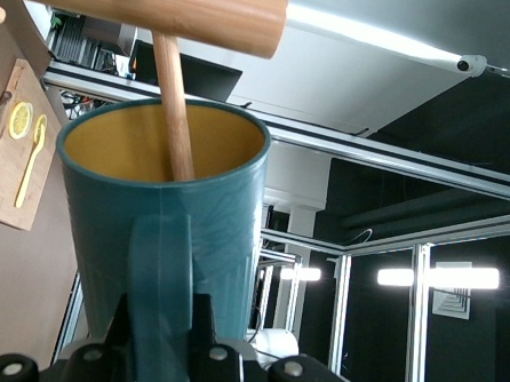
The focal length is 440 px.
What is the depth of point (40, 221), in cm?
105.8
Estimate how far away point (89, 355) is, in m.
0.116
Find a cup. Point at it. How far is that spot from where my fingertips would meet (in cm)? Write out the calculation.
Where the fingertips would meet: pixel (165, 318), depth ≈ 16.4 cm
Cup: pixel (160, 240), depth ≈ 13.1 cm
Ahead = object depth - fingertip depth = 13.1 - 16.4 = -3.3 cm
Right of the fingertips ≈ 0.1 cm
Down from the fingertips ≈ -3.6 cm
Distance = sqrt(ahead^2 + right^2 + down^2) = sqrt((-3.3)^2 + 0.1^2 + (-3.6)^2) = 4.9 cm
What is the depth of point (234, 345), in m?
0.131
